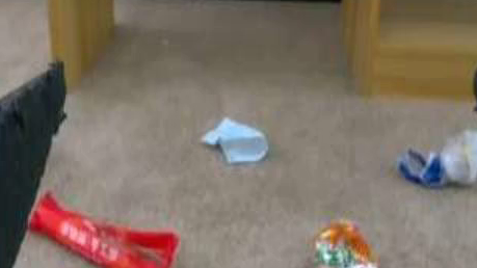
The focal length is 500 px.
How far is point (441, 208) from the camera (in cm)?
77.1
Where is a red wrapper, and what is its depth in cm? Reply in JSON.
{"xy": [138, 256], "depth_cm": 63.7}
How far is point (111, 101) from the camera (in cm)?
104.3
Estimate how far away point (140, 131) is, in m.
0.943
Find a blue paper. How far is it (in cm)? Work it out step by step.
Location: (242, 144)
Opposite edges: (218, 125), (260, 160)
Size in the image = sqrt((260 - 218)**2 + (160 - 125)**2) = 55 px
True size ~ 9.8 cm
Distance = focal length * true size / size in the image = 500 * 9.8 / 55 = 89.1 cm
